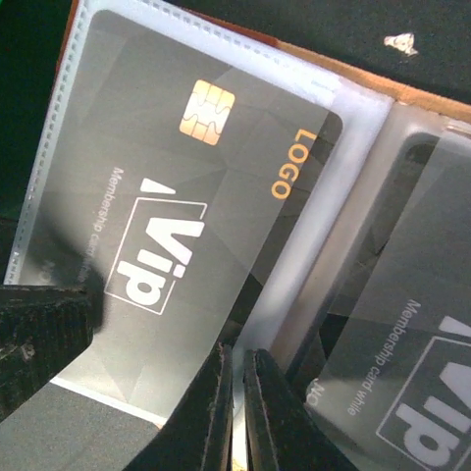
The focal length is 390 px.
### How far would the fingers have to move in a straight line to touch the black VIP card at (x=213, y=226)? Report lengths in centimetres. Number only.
3.8

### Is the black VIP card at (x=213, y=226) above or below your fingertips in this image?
above

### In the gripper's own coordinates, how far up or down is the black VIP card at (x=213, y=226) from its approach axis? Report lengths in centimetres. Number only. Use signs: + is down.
-3.7

